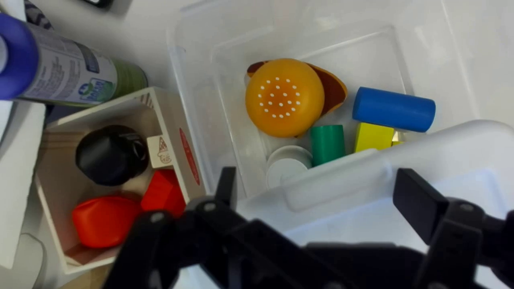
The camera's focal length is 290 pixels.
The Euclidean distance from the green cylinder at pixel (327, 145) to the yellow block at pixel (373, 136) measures 4.3 cm.
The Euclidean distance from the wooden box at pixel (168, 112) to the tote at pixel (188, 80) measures 6.3 cm.
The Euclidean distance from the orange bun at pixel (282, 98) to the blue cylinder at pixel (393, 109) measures 9.2 cm.
